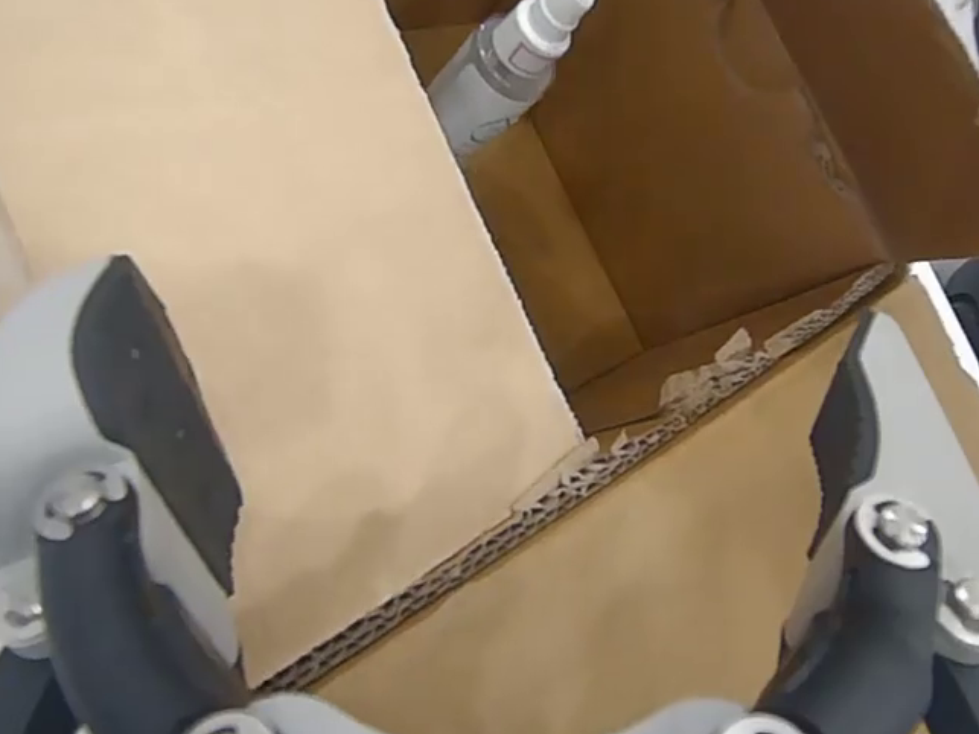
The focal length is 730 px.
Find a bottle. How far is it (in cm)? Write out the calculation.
Pixel: (510, 51)
Endpoints: (482, 22), (545, 91)
Span in the image = √((545 − 482)² + (91 − 22)²) = 93 px
Actual span ≈ 3.7 cm
Distance = focal length × actual span ÷ span in the image = 730 × 3.7 ÷ 93 = 29.0 cm
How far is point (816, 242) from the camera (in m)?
0.32
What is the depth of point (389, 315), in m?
0.17
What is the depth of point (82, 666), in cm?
6.7
